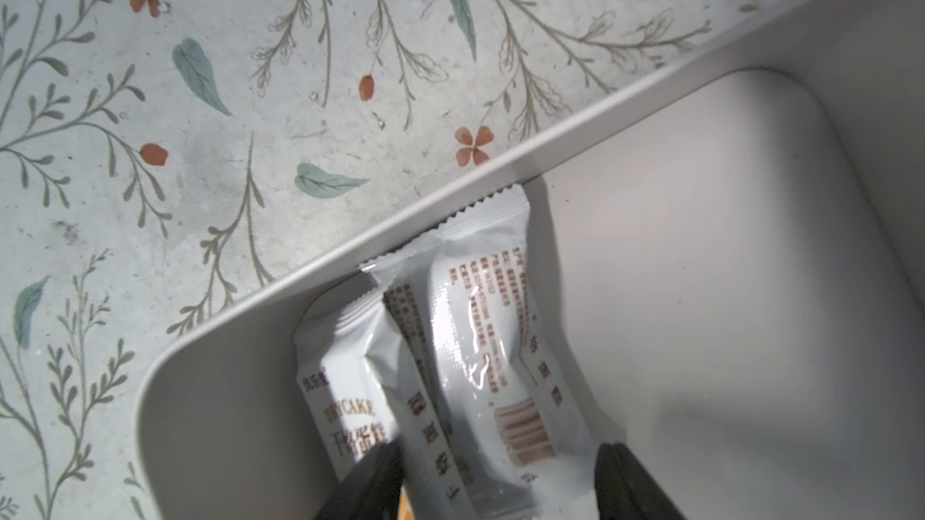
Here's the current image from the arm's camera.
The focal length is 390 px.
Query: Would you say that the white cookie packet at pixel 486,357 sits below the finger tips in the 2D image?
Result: No.
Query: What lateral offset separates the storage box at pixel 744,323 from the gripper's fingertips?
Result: 3 inches to the right, more or less.
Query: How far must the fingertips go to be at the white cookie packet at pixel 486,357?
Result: I estimate 1 inch.
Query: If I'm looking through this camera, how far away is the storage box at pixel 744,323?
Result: About 5 inches from the camera.
